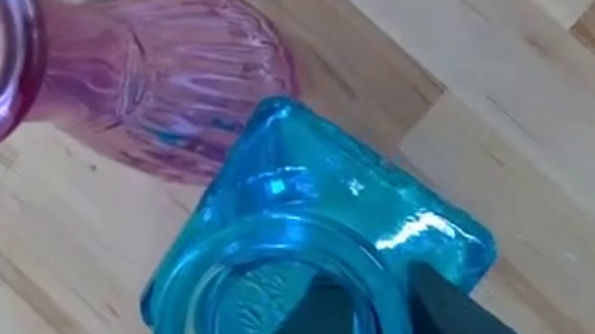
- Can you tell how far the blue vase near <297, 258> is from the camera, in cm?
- about 10.2 centimeters
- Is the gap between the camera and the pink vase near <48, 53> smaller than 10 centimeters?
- yes
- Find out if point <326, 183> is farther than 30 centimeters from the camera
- no
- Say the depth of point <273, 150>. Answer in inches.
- about 4.8 inches
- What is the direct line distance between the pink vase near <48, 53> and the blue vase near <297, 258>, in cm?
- about 5.3 centimeters
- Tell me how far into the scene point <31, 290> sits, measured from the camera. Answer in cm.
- about 24.2 centimeters
